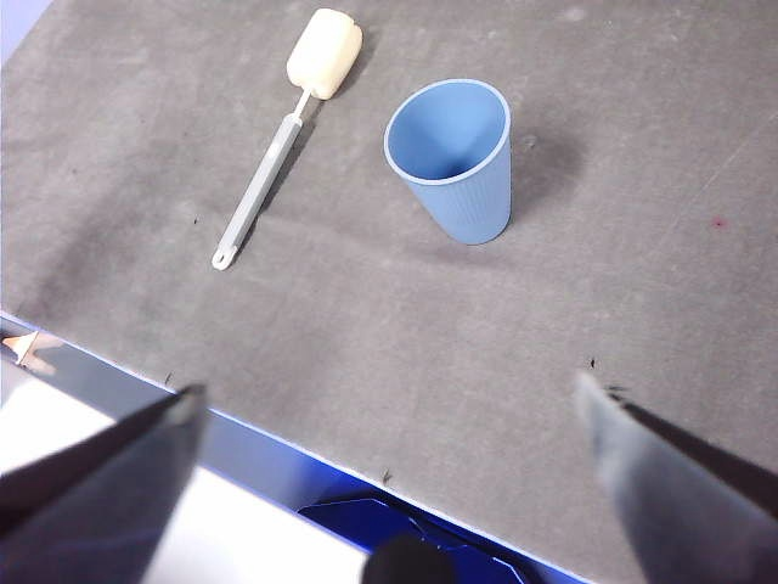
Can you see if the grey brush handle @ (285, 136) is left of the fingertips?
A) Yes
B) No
A
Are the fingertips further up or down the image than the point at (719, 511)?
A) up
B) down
A
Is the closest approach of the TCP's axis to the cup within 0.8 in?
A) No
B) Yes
A
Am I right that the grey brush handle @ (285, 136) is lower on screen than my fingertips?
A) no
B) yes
A
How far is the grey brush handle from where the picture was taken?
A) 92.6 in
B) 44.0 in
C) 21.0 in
C
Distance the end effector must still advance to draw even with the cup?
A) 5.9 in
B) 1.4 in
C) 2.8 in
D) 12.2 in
D
